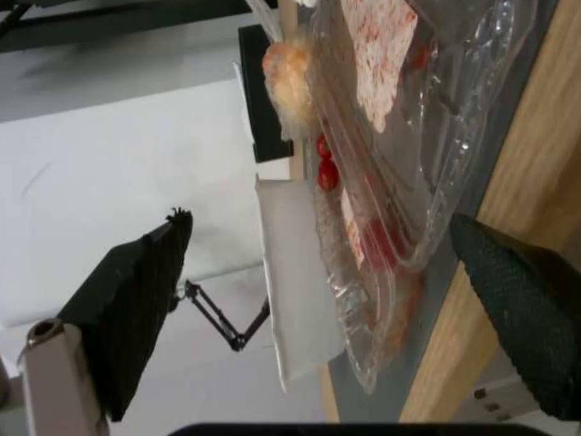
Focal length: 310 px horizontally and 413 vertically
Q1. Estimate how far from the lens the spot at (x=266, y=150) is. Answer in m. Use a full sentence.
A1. The distance between the lens and the spot at (x=266, y=150) is 0.732 meters.

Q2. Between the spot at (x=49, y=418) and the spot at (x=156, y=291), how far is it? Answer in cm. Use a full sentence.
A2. A string stretched from the spot at (x=156, y=291) to the spot at (x=49, y=418) would measure 4.1 centimeters.

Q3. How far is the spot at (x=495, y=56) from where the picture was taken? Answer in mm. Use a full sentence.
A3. Relative to the camera, the spot at (x=495, y=56) sits at a depth of 105 millimeters.

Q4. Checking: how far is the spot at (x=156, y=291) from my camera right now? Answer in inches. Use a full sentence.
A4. From the lens, the spot at (x=156, y=291) is about 3.9 inches away.

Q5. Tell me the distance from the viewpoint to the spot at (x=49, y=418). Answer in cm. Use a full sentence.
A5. In this image, the depth of the spot at (x=49, y=418) is roughly 6.0 centimeters.

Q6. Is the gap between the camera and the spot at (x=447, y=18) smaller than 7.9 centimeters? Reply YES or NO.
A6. NO

